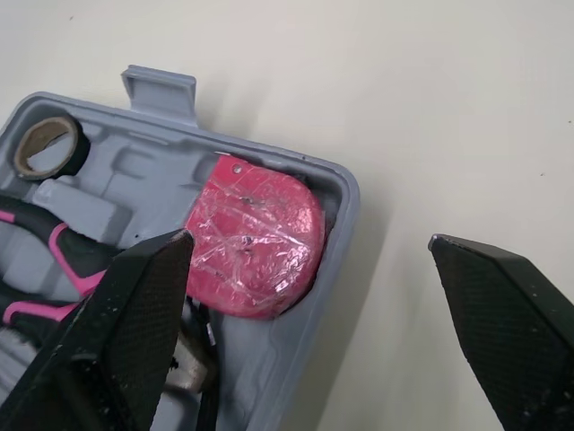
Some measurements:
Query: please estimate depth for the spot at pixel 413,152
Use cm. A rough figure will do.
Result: I'd estimate 13 centimetres.
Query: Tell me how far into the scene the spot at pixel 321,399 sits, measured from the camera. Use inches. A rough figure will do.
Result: The camera is 5 inches from the spot at pixel 321,399.
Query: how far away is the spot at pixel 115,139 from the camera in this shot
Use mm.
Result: It's roughly 168 millimetres from the lens.
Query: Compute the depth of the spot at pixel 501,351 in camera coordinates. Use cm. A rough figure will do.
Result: Around 7 centimetres.
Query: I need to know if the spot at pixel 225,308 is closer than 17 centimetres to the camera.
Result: yep
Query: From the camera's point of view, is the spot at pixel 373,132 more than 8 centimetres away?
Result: yep
